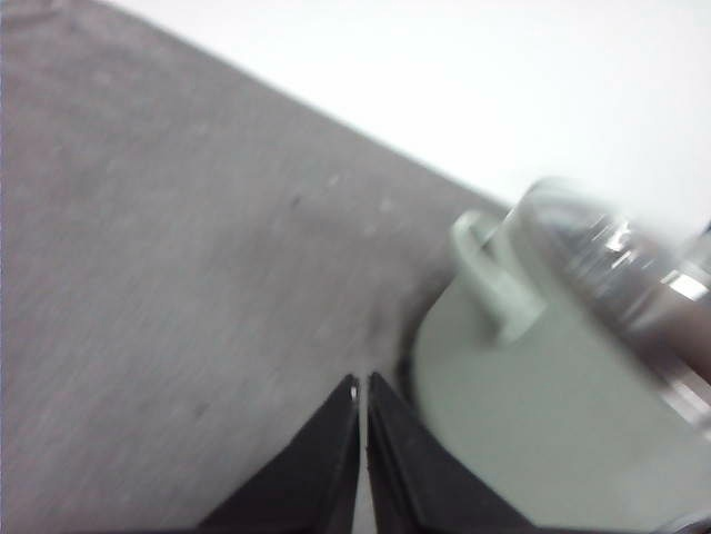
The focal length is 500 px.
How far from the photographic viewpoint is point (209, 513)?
0.221 meters

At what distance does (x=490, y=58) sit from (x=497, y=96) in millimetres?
52

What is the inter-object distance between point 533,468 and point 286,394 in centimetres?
13.8

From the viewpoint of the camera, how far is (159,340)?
10.99 inches

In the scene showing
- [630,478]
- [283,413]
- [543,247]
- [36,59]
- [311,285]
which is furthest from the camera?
[36,59]

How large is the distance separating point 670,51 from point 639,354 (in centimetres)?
62.7

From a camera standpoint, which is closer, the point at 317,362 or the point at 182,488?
the point at 182,488

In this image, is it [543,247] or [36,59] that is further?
[36,59]

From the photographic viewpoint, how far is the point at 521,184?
2.551 feet

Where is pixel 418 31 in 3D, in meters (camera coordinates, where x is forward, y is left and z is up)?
(0.665, -0.063, 0.307)

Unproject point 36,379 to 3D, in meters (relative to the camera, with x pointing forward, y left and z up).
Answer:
(0.230, 0.152, -0.052)

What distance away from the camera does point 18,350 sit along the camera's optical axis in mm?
237

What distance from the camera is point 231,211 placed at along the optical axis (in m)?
0.413

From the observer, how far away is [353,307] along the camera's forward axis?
0.387 metres

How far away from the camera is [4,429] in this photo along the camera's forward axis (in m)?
0.208

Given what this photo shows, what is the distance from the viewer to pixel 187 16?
2.216ft

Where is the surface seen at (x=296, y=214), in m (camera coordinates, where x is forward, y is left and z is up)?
(0.459, 0.067, 0.047)

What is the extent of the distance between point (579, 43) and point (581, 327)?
576mm

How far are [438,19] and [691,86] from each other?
359mm

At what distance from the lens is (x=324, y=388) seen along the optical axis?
1.010 feet

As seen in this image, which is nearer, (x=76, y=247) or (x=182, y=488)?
(x=182, y=488)

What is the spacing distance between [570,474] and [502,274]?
9.7cm

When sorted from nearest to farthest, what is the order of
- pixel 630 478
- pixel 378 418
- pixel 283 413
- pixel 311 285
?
1. pixel 378 418
2. pixel 630 478
3. pixel 283 413
4. pixel 311 285
